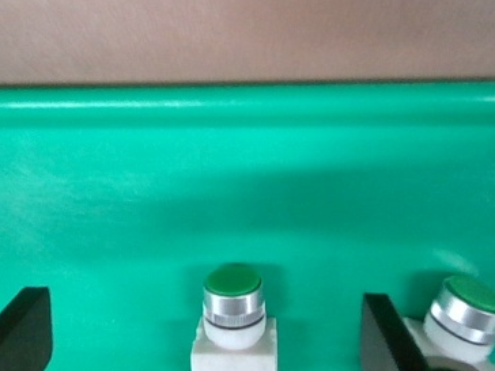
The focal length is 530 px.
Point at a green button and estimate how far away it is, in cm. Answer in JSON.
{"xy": [233, 280], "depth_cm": 23.5}
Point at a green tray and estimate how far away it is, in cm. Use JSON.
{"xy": [106, 196], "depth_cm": 24.6}
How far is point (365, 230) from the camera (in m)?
0.241
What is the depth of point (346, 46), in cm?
22.4
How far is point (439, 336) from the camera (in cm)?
22.3
